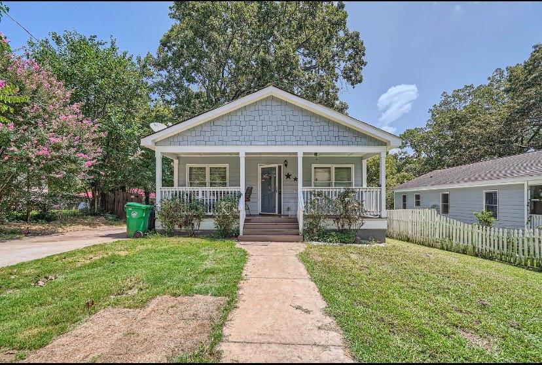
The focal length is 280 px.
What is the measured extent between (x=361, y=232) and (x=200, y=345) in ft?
26.7

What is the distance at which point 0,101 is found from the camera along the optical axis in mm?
7039

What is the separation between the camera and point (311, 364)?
2594 mm

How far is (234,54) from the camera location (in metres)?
19.9

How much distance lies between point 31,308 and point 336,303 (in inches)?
164

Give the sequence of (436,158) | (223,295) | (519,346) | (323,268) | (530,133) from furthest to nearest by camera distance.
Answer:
(436,158) > (530,133) > (323,268) > (223,295) > (519,346)

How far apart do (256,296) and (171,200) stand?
672cm

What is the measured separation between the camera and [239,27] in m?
20.0

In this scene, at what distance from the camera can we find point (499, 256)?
27.4 ft

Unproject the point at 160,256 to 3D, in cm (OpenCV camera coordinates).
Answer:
(-264, 177, 665)

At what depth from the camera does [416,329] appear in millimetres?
3258

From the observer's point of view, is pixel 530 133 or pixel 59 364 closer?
pixel 59 364

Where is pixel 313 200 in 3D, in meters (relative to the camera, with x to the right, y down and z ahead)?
(1.52, 0.62, 9.84)

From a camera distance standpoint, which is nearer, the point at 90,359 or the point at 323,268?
the point at 90,359

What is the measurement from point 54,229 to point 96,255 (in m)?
7.96

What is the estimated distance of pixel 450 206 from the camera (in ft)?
51.5

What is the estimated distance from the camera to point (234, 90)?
20.5m

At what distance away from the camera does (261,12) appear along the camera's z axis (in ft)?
64.6

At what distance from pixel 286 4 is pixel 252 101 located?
13485 millimetres

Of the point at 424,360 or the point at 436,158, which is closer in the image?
the point at 424,360

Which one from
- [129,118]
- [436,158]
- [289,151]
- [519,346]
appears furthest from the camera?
[436,158]

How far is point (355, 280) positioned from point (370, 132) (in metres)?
6.67

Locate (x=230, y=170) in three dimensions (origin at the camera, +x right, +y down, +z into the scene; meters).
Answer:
(-1.84, -0.53, 12.52)
